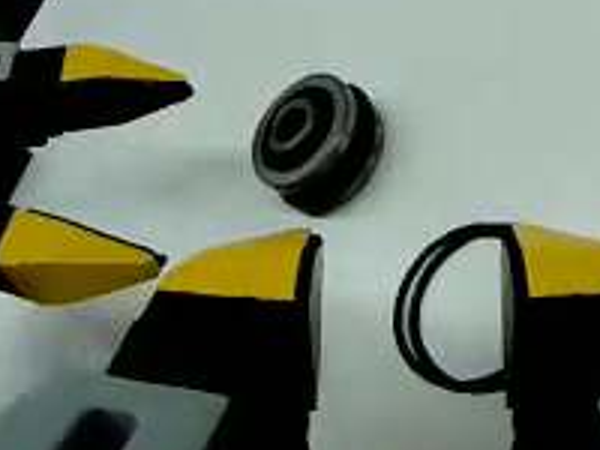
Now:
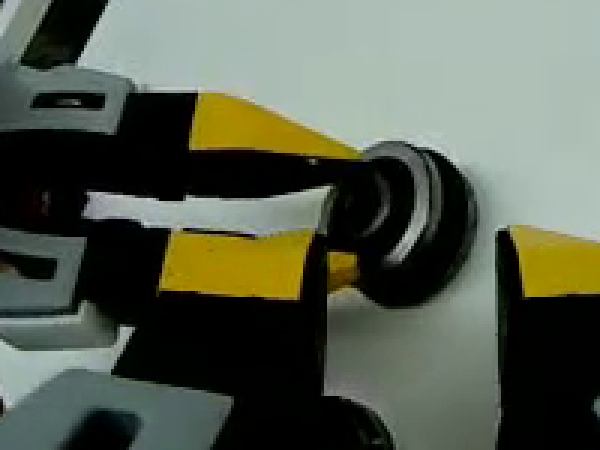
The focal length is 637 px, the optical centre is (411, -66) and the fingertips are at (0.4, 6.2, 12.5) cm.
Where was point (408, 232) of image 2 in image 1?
[319, 151]
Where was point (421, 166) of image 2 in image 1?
[342, 95]
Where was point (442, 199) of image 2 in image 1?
[354, 123]
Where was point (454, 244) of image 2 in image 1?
[359, 162]
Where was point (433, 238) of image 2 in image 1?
[340, 155]
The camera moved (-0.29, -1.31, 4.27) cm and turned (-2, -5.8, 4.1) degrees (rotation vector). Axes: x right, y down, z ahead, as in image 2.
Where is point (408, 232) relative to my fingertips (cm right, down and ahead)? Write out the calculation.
Match in image 1: (319, 151)
Lens distortion: too large to triangulate
Estimated depth ~ 14.1 cm
Right of the camera ~ -0.1 cm
Down from the camera ~ 7.2 cm
Offset = (right, down, depth) - fingertips = (-0.1, 7.2, 14.1) - (0.4, 6.2, 12.5) = (-0.5, 1.0, 1.6) cm
Between the fingers? no
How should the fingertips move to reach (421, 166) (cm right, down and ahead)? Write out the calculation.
Match in image 1: (342, 95)
Lens distortion: small
Corrected for the turn = (342, 95) rotated by (2, 5.8, -4.1) degrees = (418, 73)
Parallax in y = 73 - 166 = -93 px
Pixels from centre = 73 - (-66) = 139 px
Depth = (focal length * move down - pixels from centre * move ahead) / parallax = (637 * (-1.31) - 139 * 4.27) / (-93) = (-834.47 - 593.53) / (-93) = -1428 / (-93) = 15.4 cm
Right of the camera ~ 0.3 cm
Down from the camera ~ 5.9 cm
Offset = (right, down, depth) - fingertips = (0.3, 5.9, 15.4) - (0.4, 6.2, 12.5) = (-0.1, -0.3, 2.9) cm
Between the fingers? no
